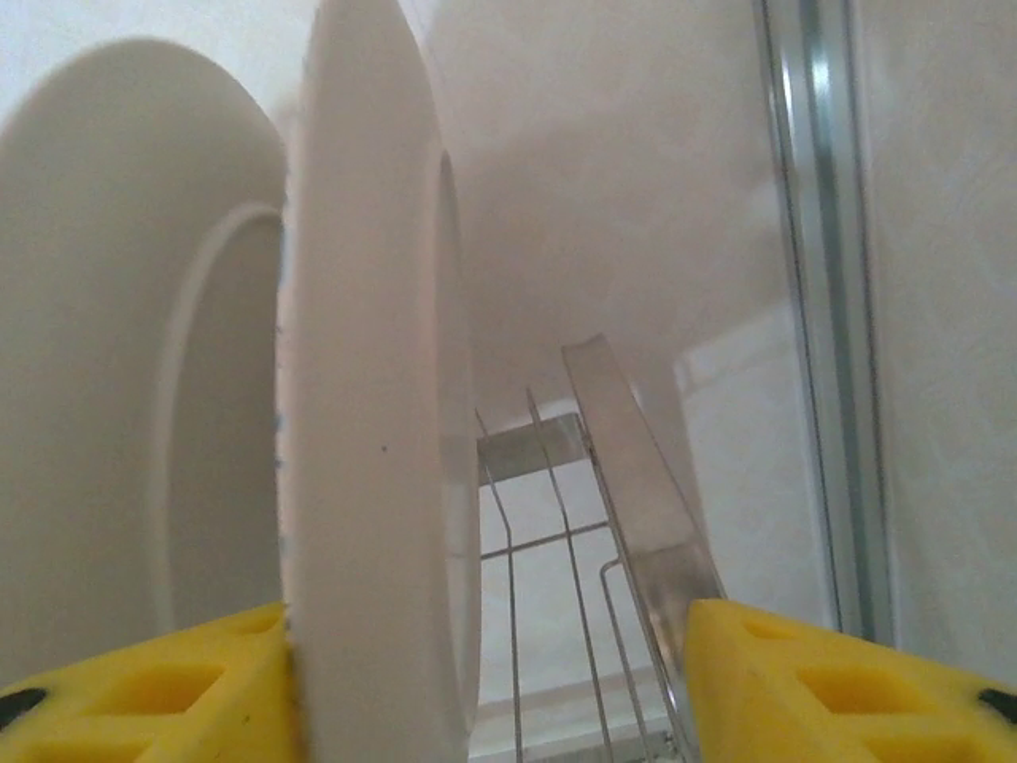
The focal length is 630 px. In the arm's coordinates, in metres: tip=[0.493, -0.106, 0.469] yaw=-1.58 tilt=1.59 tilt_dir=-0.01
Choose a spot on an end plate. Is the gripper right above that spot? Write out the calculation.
End plate: pixel (374, 398)
Spot straight below the gripper: (512, 628)
Gap right in the picture: about -0.006 m
Gap up in the picture: about 0.001 m
Picture right, in the arm's axes = (cos(yaw), sin(yaw)) = (cos(-1.58), sin(-1.58)) = (-0.009, -1.000)
Picture up, in the arm's axes = (-sin(yaw), cos(yaw)) = (1.000, -0.009)
Move = gap right * picture right + gap up * picture up = -0.006 * (-0.009, -1.000) + 0.001 * (1.000, -0.009) = (0.001, 0.006) m
Goal = tip + move = (0.493, -0.106) + (0.001, 0.006) = (0.494, -0.100) m
Distance to move = sqrt(0.001^2 + 0.006^2) = 0.006 m
Lined up (within 0.02 m)? 0.006 < 0.02, so yes
